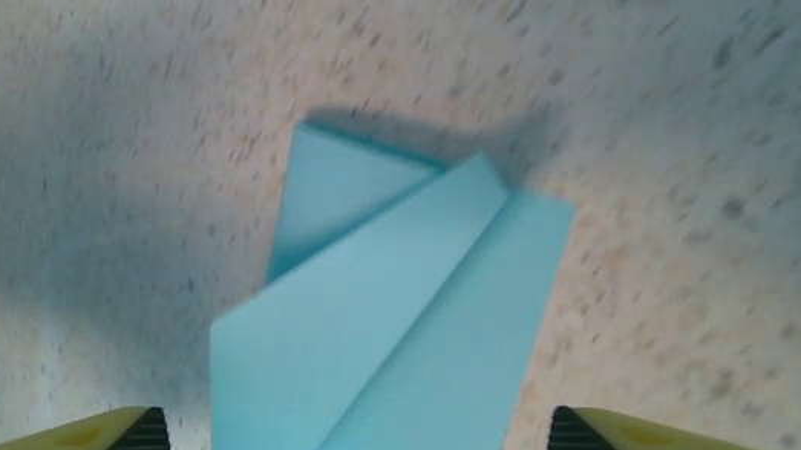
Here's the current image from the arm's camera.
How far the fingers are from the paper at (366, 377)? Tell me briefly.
Looks like 9 cm.
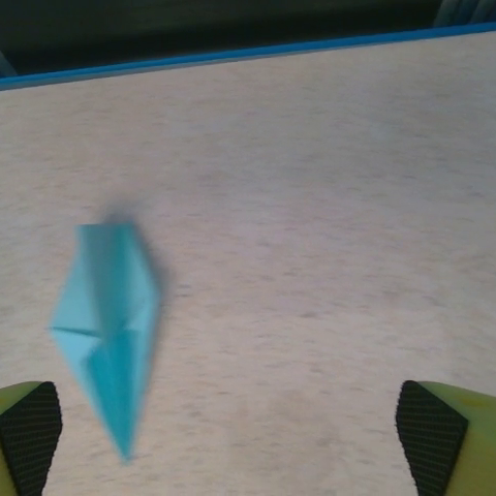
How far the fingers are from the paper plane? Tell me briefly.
Looks like 26 cm.
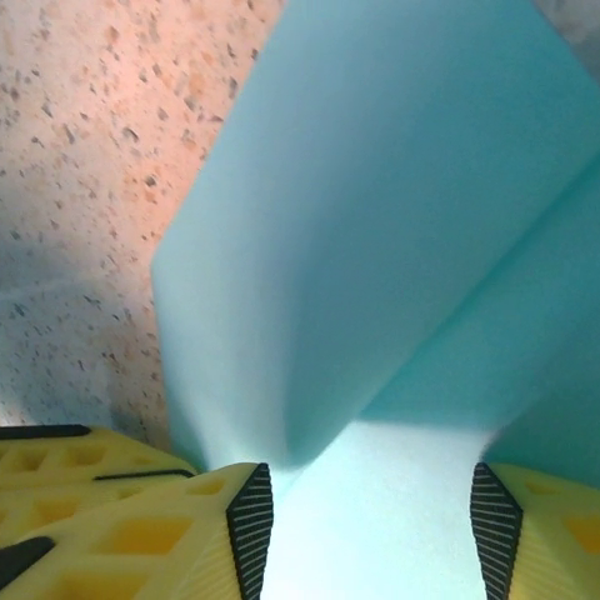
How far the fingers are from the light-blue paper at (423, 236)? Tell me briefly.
Looks like 5 cm.
